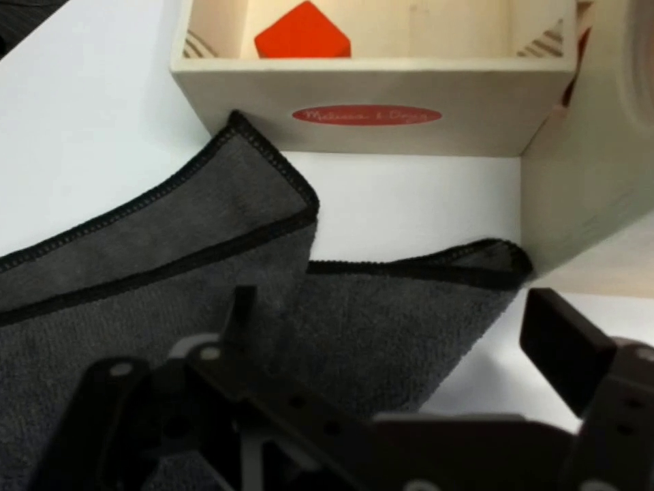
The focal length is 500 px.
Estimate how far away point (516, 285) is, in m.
0.18
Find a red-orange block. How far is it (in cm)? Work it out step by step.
Position in the image: (304, 34)
Opposite edges: (263, 30), (340, 29)
Apparent span = sqrt((340 - 263)**2 + (30 - 29)**2) = 77 px
Physical span ~ 3.1 cm
Depth = focal length * physical span / apparent span = 500 * 3.1 / 77 = 20.1 cm
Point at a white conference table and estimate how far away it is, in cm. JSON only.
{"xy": [59, 157], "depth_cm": 24.1}
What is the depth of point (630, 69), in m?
0.12
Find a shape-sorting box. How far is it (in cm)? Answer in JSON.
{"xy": [597, 198], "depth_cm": 13.5}
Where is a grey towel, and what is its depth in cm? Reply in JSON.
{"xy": [136, 320], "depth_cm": 19.8}
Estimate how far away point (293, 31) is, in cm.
20.2
